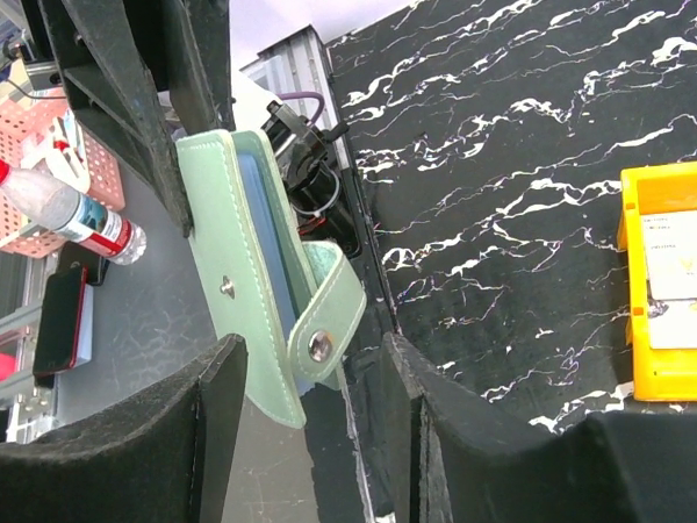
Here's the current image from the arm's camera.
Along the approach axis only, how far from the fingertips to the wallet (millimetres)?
22 mm.

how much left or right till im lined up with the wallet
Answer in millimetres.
Left 9 mm.

